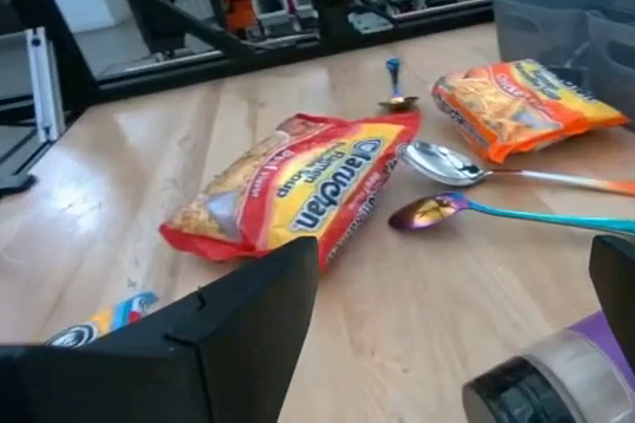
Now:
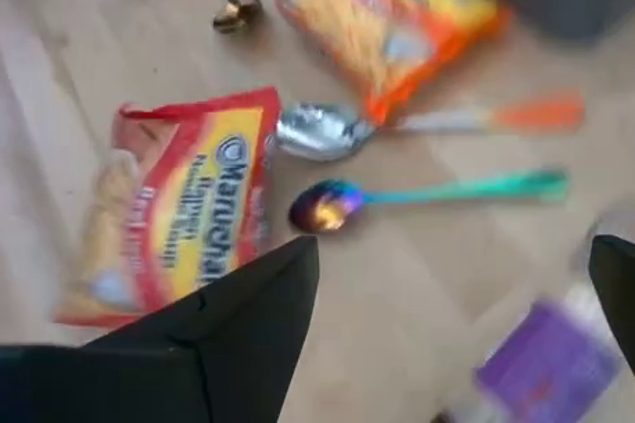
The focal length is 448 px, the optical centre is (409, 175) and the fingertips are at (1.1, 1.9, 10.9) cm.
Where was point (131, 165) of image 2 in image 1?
[283, 139]
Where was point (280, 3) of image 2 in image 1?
[437, 86]
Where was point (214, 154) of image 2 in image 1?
[352, 145]
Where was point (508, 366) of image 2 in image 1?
[592, 328]
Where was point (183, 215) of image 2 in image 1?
[310, 168]
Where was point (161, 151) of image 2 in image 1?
[310, 136]
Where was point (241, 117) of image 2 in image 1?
[384, 128]
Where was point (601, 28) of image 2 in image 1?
out of view
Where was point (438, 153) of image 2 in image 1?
[549, 201]
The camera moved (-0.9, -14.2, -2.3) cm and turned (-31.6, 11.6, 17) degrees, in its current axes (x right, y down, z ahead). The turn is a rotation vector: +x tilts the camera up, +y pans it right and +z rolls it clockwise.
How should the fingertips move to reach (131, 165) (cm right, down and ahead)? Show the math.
Match in image 1: (283, 139)
Lens distortion: small
Without the rotation = (283, 139) rotated by (31.6, -11.6, -17) degrees = (85, -94)
Disparity in y = -94 − 165 = -259 px
Pixels from centre = -94 − 175 = -269 px
Depth = (focal length × move down − pixels from centre × move ahead) ÷ disparity = (448 × (-14.2) − (-269) × (-2.3)) ÷ (-259) = (-6361.6 − 618.7) ÷ (-259) = -6980.3 ÷ (-259) = 27.0 cm
Right of the camera ≈ -17.0 cm
Down from the camera ≈ -0.6 cm
Offset = (right, down, depth) − fingertips = (-17.0, -0.6, 27.0) − (1.1, 1.9, 10.9) = (-18.1, -2.5, 16.1) cm
Between the fingers? no
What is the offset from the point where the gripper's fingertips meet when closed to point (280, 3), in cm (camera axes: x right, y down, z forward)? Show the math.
Match in image 1: (437, 86)
Lens distortion: small
Without the rotation = (437, 86) rotated by (31.6, -11.6, -17) degrees = (255, -232)
Disparity in y = -232 − 3 = -235 px
Pixels from centre = -232 − 175 = -407 px
Depth = (focal length × move down − pixels from centre × move ahead) ÷ disparity = (448 × (-14.2) − (-407) × (-2.3)) ÷ (-235) = (-6361.6 − 936.1) ÷ (-235) = -7297.7 ÷ (-235) = 31.1 cm
Right of the camera = (x − centre x) × depth ÷ focal length = (280 − 409) × 31.1 ÷ 448 = -9.0 cm
Down from the camera = (y − centre y) × depth ÷ focal length = (3 − 175) × 31.1 ÷ 448 = -11.9 cm
Offset = (right, down, depth) − fingertips = (-9.0, -11.9, 31.1) − (1.1, 1.9, 10.9) = (-10.1, -13.8, 20.2) cm
Between the fingers? no
